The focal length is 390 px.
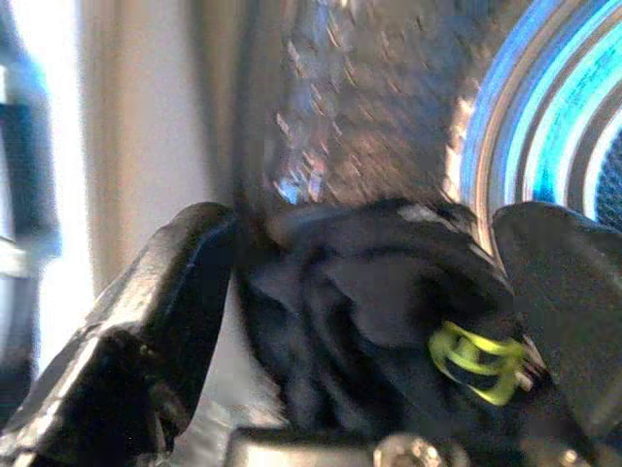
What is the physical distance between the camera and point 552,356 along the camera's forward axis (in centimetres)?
7.6

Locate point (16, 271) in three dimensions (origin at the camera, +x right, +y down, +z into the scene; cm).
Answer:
(-14.5, 2.1, 19.1)

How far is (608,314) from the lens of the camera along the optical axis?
0.06 m

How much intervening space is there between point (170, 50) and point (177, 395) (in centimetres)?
17.8

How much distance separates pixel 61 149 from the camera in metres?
0.17

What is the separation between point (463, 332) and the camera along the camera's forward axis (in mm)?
189

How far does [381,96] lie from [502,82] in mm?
186

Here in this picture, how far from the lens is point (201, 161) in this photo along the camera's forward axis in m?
0.23

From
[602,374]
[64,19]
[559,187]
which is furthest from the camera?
[559,187]

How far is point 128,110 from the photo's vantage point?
18.7 centimetres

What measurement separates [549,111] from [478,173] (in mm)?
114

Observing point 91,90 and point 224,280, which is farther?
point 91,90

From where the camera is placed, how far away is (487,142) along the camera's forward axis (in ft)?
1.61

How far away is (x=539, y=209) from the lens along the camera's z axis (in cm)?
8.5

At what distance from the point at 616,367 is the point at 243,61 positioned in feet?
0.77

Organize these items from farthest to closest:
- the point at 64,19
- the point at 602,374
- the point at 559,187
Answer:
the point at 559,187 → the point at 64,19 → the point at 602,374

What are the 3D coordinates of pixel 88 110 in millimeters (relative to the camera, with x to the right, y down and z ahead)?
(-99, -53, 174)

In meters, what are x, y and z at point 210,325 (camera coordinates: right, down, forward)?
(-0.019, 0.018, 0.073)

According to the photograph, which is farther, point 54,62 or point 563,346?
point 54,62

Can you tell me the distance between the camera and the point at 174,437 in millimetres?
67

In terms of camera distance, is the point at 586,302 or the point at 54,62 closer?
the point at 586,302

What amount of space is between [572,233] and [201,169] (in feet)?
0.66
